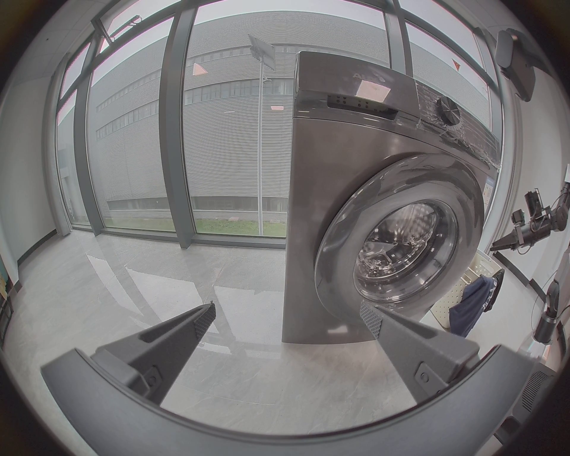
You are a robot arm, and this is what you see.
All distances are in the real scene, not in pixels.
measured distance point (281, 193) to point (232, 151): 434 mm
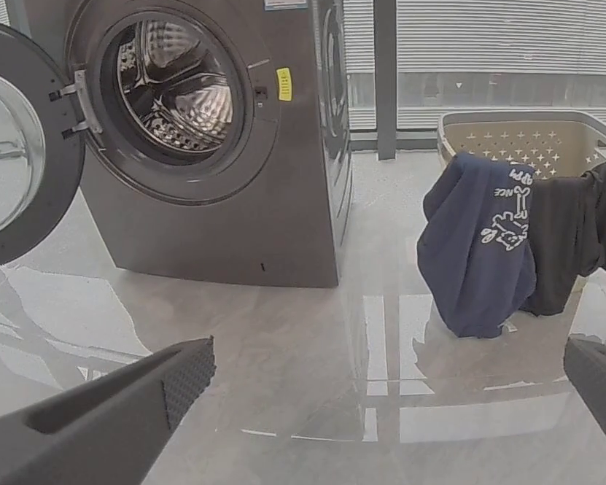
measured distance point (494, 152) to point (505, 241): 310 mm
